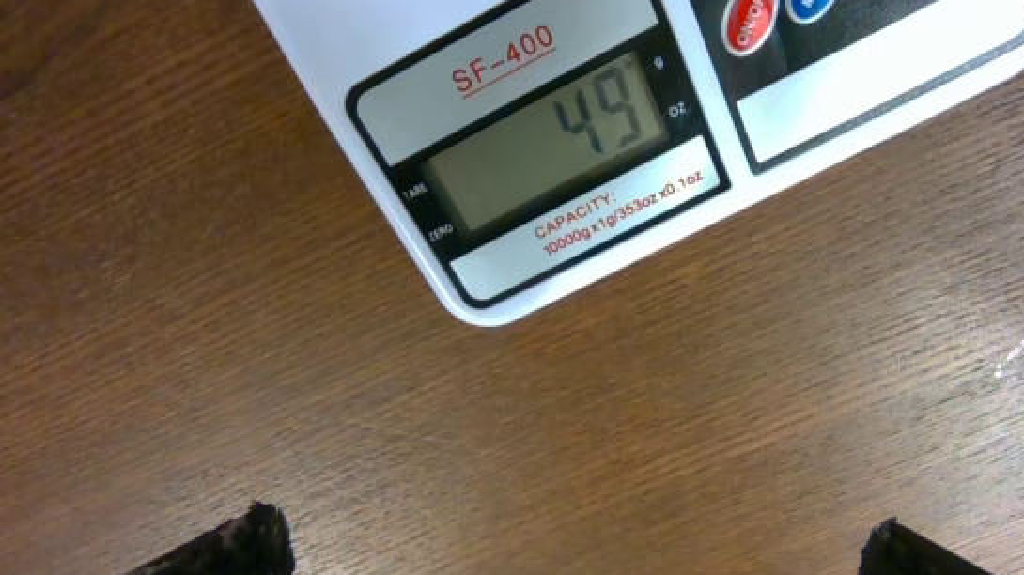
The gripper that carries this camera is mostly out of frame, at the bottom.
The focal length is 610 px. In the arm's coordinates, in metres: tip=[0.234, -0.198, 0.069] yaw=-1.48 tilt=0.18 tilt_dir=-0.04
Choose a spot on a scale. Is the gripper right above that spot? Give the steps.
Scale: pixel (562, 126)
Going straight down, the gripper lands at: (580, 377)
Offset right in the image: about -0.004 m
Offset up in the image: about 0.066 m
Image right, in the arm's axes = (cos(yaw), sin(yaw)) = (cos(-1.48), sin(-1.48)) = (0.091, -0.996)
Image up, in the arm's axes = (-sin(yaw), cos(yaw)) = (0.996, 0.091)
Move = offset right * image right + offset up * image up = -0.004 * (0.091, -0.996) + 0.066 * (0.996, 0.091) = (0.065, 0.010) m
Target = tip + move = (0.234, -0.198) + (0.065, 0.010) = (0.299, -0.188) m
Length of the move = sqrt(0.065^2 + 0.010^2) = 0.066 m
Lined up (within 0.02 m)? 0.066 >= 0.02, so no
